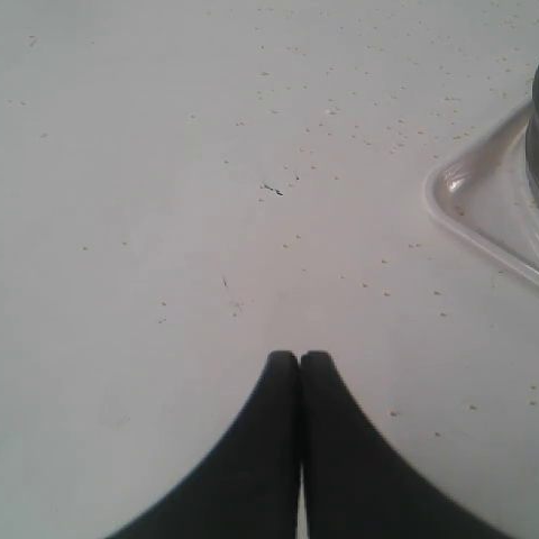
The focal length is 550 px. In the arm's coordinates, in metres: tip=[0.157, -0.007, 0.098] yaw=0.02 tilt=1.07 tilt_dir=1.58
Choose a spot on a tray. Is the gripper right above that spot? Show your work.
Tray: pixel (477, 195)
Spot straight below the gripper: (289, 525)
Gap right in the picture ≈ 0.103 m
Gap up in the picture ≈ 0.167 m
Picture right, in the arm's axes = (cos(yaw), sin(yaw)) = (cos(0.02), sin(0.02)) = (1.000, 0.020)
Picture up, in the arm's axes = (-sin(yaw), cos(yaw)) = (-0.020, 1.000)
Move = gap right · picture right + gap up · picture up = 0.103 · (1.000, 0.020) + 0.167 · (-0.020, 1.000) = (0.100, 0.169) m
Target = tip + move = (0.157, -0.007) + (0.100, 0.169) = (0.257, 0.162) m
Length of the move = √(0.100² + 0.169²) = 0.196 m
Lined up (within 0.02 m)? 0.196 ≥ 0.02, so no
